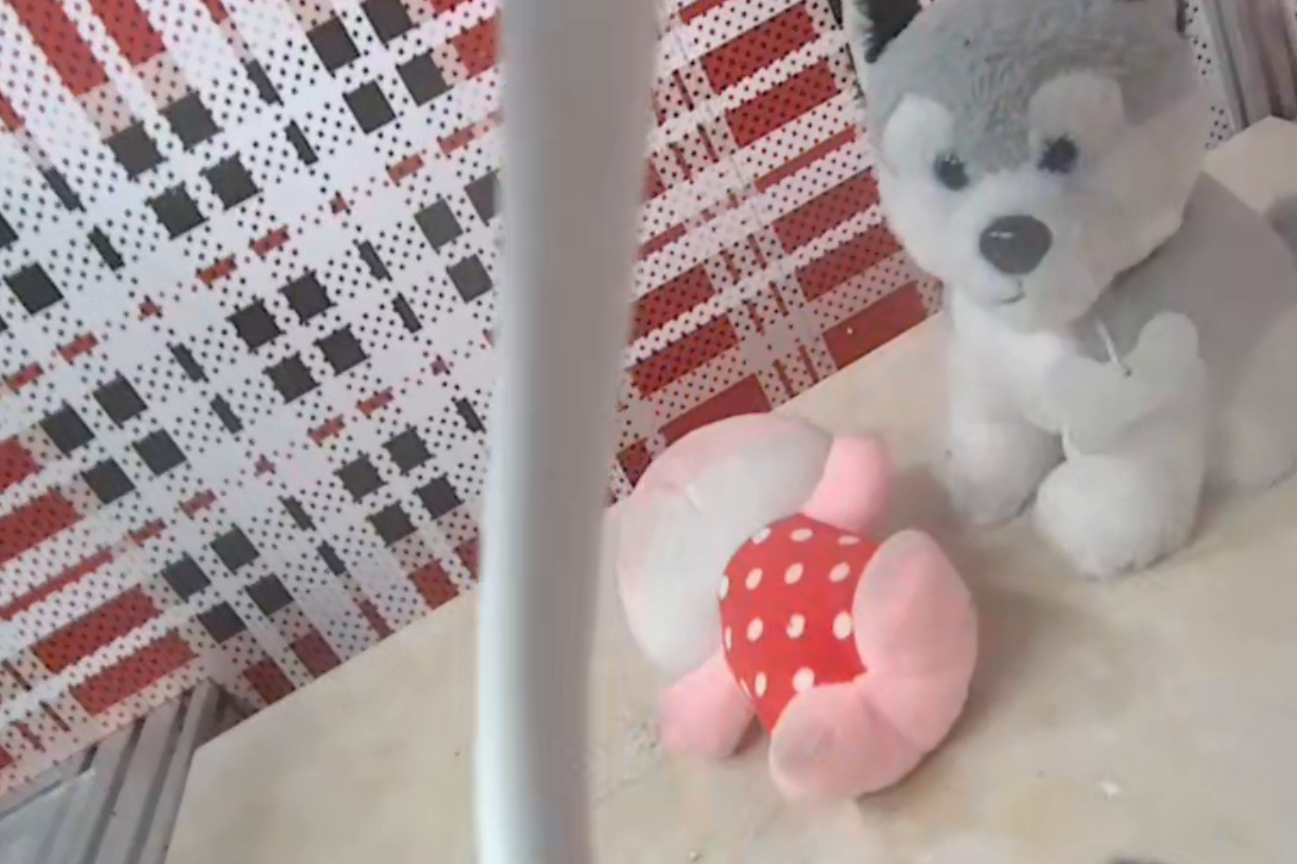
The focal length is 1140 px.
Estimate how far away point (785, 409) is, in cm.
66.1
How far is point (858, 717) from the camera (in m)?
0.39
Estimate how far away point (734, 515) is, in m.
0.46
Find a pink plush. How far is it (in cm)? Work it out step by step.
Position in the image: (805, 623)
Edges: (742, 416), (852, 794)
Size in the image = sqrt((852 - 742)**2 + (794 - 416)**2) = 394 px
True size ~ 15.3 cm
Depth = focal length * true size / size in the image = 1140 * 15.3 / 394 = 44.3 cm
